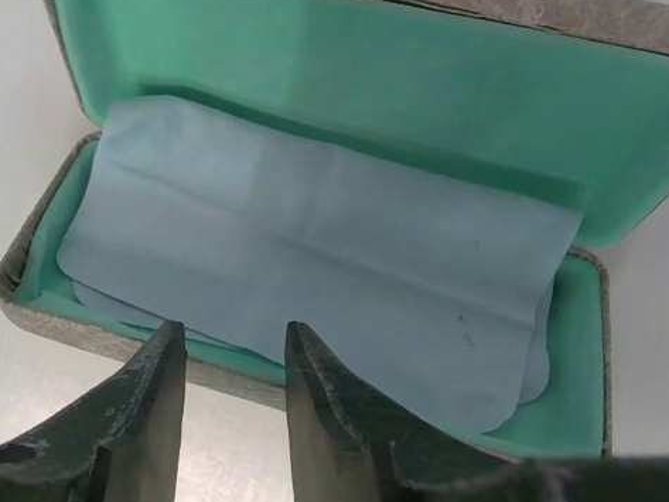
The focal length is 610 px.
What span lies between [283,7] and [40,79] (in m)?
0.101

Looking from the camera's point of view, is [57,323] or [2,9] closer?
[57,323]

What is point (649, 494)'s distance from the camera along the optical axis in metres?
0.035

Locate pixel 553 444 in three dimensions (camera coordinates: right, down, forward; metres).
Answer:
(0.060, 0.054, 0.179)

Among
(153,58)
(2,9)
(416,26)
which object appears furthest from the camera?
(2,9)

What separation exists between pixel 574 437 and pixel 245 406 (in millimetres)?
98

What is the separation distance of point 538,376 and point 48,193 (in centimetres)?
15.8

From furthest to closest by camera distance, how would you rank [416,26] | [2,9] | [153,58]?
[2,9]
[153,58]
[416,26]

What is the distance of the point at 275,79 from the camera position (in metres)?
0.166

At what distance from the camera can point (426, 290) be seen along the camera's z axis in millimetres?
184

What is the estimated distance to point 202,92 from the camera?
177 millimetres

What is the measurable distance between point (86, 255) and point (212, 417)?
2.70 inches

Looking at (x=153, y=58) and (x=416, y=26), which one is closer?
(x=416, y=26)

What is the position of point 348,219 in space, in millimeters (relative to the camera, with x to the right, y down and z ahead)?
(3, -9, 182)

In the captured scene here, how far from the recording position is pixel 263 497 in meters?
0.201

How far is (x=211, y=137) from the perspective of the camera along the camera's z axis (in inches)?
7.12

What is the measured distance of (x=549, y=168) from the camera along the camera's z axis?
17.1cm

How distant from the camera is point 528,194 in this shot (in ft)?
0.598

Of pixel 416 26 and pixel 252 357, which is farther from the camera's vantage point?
pixel 252 357

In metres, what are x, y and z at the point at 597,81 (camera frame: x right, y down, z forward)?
(0.057, -0.037, 0.144)

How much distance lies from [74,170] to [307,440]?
132mm

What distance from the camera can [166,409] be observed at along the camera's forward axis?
0.095 metres

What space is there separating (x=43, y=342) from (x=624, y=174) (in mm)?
184
